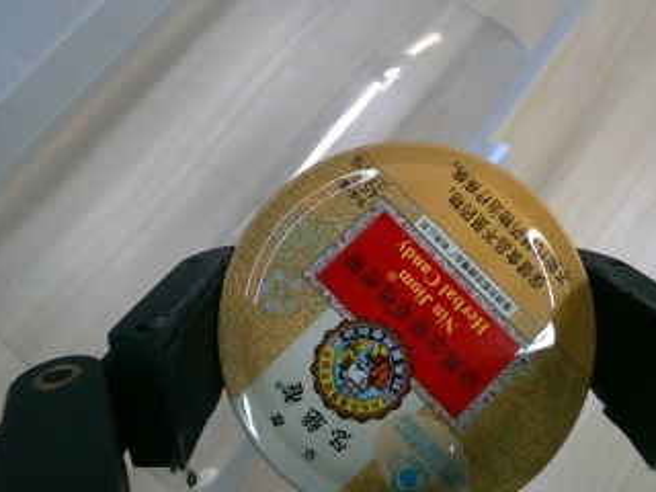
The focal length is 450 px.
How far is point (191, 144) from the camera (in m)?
0.247
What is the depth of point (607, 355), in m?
0.083
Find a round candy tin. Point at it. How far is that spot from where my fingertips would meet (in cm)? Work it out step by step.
Where the fingertips would meet: at (396, 275), depth: about 11.4 cm
Round candy tin: at (408, 312), depth: about 7.8 cm
Ahead = object depth - fingertip depth = 7.8 - 11.4 = -3.6 cm
Right of the fingertips: about -0.1 cm
Down from the fingertips: about 0.4 cm
Total distance = sqrt(ahead^2 + right^2 + down^2) = sqrt((-3.6)^2 + (-0.1)^2 + 0.4^2) = 3.6 cm
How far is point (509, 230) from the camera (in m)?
0.080
